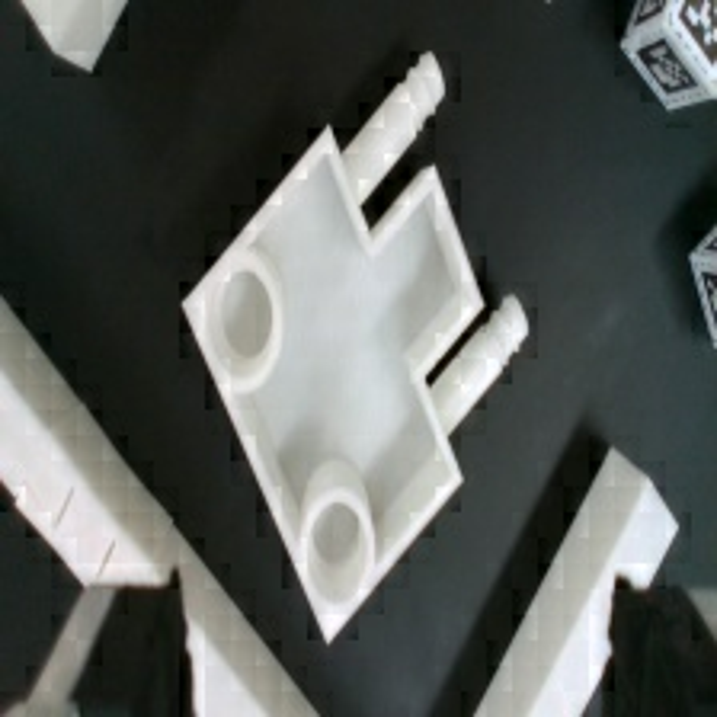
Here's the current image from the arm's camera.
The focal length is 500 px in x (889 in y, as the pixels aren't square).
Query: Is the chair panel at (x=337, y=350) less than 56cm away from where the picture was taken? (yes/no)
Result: yes
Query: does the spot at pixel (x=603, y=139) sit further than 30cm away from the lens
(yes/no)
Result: no
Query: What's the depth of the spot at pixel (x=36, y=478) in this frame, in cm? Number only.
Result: 19.8
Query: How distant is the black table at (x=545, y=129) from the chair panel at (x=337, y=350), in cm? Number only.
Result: 11.3
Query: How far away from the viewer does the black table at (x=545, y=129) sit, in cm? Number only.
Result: 23.6
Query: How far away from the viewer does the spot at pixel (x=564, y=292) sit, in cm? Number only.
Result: 24.4
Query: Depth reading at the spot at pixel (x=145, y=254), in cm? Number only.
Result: 22.5
